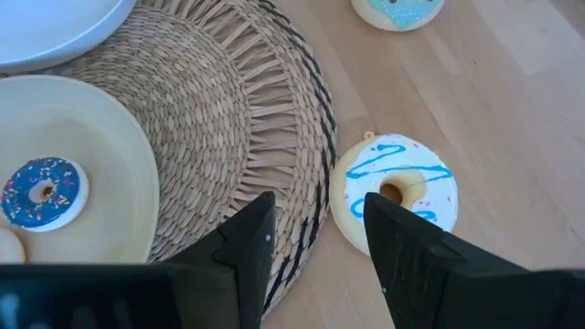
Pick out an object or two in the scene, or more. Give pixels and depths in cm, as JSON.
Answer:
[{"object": "woven mat", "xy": [238, 137], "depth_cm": 22.7}, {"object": "table", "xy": [531, 137], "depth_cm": 23.1}, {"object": "white blue-drizzled donut", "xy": [398, 191], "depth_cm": 20.0}]

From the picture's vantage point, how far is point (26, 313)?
0.119 ft

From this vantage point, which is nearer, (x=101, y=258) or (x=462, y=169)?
(x=101, y=258)

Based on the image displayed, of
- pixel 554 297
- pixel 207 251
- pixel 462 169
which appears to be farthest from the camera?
pixel 462 169

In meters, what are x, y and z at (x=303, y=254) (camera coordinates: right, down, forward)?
(0.007, 0.061, 0.200)

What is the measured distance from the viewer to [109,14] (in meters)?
0.240

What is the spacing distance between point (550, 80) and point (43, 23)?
17.11 inches

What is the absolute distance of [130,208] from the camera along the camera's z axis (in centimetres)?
20.2

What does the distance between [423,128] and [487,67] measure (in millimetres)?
85

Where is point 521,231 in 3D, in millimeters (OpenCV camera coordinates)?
(162, 48, 209)

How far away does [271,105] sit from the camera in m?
0.236

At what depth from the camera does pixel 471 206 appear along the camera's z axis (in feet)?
0.704

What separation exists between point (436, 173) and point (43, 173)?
0.837 ft

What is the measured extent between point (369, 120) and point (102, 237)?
211 millimetres

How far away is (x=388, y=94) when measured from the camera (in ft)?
0.798

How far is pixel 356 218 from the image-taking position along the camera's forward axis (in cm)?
18.2

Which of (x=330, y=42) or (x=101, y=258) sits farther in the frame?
(x=330, y=42)

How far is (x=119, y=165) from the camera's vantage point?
21.1 centimetres
